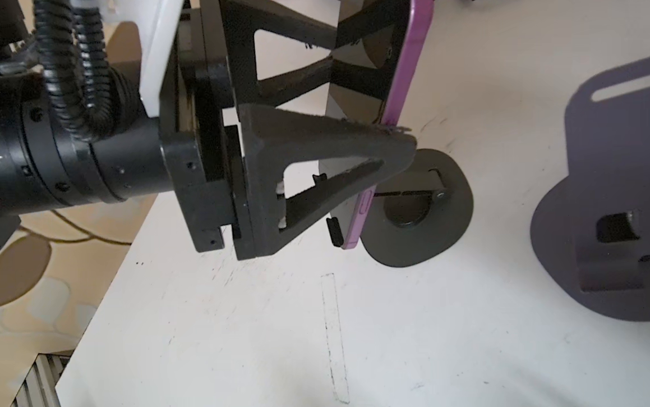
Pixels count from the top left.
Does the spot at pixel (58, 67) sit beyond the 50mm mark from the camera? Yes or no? yes
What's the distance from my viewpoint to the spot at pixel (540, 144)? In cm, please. roughly 25.9cm
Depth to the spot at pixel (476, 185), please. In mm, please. roughly 270mm
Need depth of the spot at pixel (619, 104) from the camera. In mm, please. roughly 145mm
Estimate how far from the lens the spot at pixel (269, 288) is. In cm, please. roughly 32.6cm
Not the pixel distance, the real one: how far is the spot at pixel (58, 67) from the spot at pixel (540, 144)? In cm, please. roughly 26.1cm
